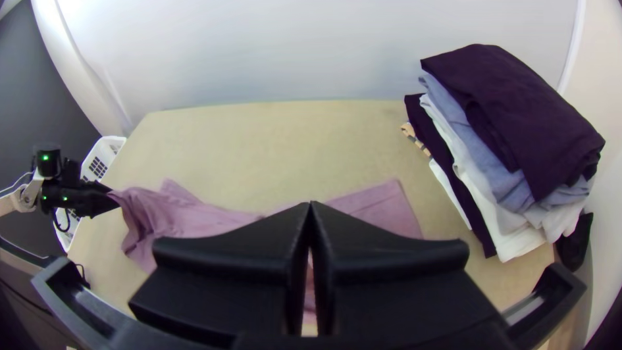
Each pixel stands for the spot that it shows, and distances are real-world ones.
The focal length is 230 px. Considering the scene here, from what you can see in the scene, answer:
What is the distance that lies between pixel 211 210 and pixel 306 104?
0.32 metres

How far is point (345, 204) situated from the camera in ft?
1.15

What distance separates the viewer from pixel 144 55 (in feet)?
1.84

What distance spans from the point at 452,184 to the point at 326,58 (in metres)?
0.41

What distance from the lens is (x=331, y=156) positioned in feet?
1.34

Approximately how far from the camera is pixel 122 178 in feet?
1.72

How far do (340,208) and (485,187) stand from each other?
0.22 m

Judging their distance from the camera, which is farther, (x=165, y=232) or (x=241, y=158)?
(x=241, y=158)

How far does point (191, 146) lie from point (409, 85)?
0.58 meters

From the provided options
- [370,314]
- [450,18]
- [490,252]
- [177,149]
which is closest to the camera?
[370,314]

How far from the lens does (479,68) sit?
234mm

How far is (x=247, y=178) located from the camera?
420 mm

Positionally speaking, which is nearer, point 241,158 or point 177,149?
point 241,158

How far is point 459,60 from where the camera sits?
0.27 meters

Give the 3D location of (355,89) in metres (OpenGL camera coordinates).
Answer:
(0.118, 0.224, -0.562)

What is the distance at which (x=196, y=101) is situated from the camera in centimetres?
71.8

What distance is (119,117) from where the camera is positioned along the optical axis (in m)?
0.91

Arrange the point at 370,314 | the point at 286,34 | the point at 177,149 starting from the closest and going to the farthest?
1. the point at 370,314
2. the point at 286,34
3. the point at 177,149

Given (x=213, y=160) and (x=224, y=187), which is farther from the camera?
(x=213, y=160)

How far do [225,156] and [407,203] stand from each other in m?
0.38

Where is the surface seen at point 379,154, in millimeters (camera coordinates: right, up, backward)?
(121, 34, -386)

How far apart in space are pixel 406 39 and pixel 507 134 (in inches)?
13.97

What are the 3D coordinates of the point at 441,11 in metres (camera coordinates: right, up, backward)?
(0.281, 0.337, -0.325)
